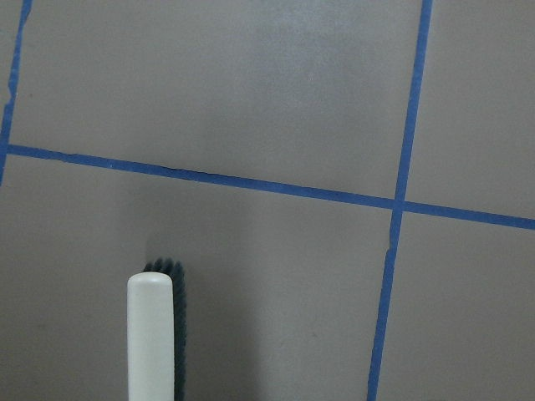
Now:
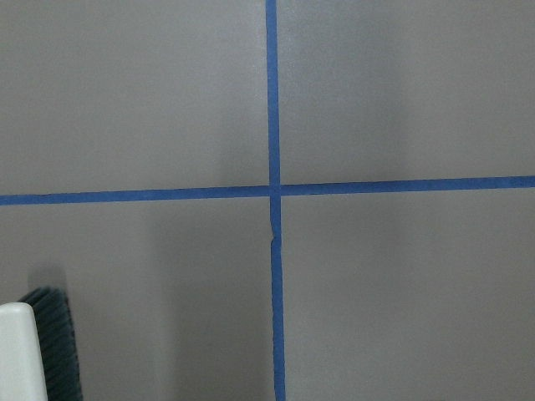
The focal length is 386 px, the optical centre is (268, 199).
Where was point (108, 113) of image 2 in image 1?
[249, 101]
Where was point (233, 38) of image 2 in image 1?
[383, 52]
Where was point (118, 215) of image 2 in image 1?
[244, 202]
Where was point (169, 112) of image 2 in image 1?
[309, 112]
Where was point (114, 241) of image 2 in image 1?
[237, 226]
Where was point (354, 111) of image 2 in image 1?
[484, 145]
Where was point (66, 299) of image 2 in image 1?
[183, 272]
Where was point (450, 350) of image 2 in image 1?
[527, 372]
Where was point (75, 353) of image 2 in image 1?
[183, 324]
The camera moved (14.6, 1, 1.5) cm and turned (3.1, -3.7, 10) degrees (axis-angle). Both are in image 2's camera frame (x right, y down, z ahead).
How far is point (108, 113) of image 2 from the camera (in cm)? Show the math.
In image 1: (249, 101)
Lens distortion: small
With the camera's turn undone = (249, 101) rotated by (-3.1, 3.7, -10) degrees = (259, 126)
Parallax in x = 259 - 108 = 151 px
Pixels from centre = 259 - 268 = -9 px
Depth = (focal length × move right - pixels from centre × move ahead) / parallax = (386 × 14.6 - (-9) × 1.5) / 151 = (5635.6 - (-13.5)) / 151 = 5649.1 / 151 = 37.4 cm
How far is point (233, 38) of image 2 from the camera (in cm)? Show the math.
In image 1: (383, 52)
Lens distortion: small
With the camera's turn undone = (383, 52) rotated by (-3.1, 3.7, -10) degrees = (382, 53)
Parallax in x = 382 - 233 = 149 px
Pixels from centre = 382 - 268 = 114 px
Depth = (focal length × move right - pixels from centre × move ahead) / parallax = (386 × 14.6 - 114 × 1.5) / 149 = (5635.6 - 171) / 149 = 5464.6 / 149 = 36.7 cm
